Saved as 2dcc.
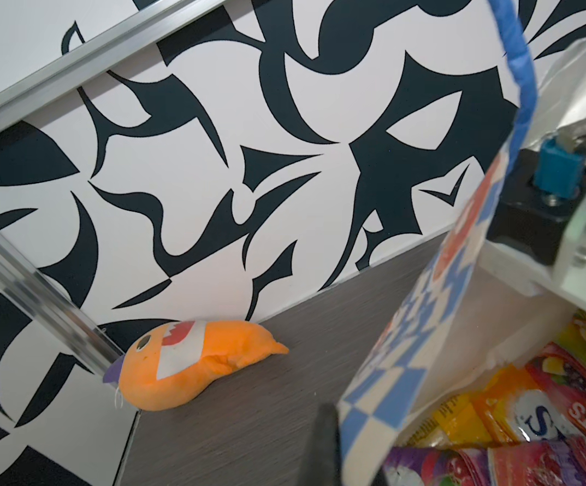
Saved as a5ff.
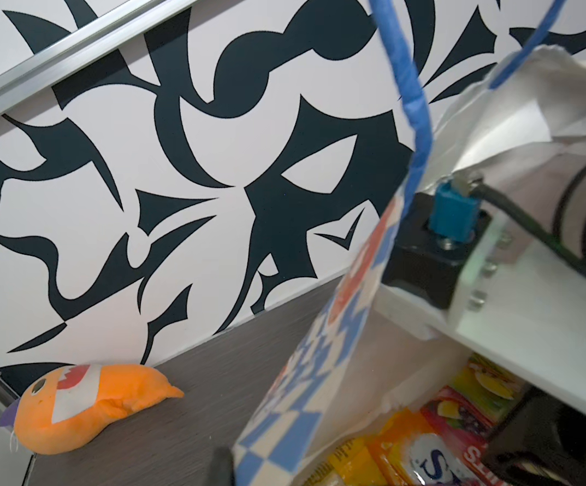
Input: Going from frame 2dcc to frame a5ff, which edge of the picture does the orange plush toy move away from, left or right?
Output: right
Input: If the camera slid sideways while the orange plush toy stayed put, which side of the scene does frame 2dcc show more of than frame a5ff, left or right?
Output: left
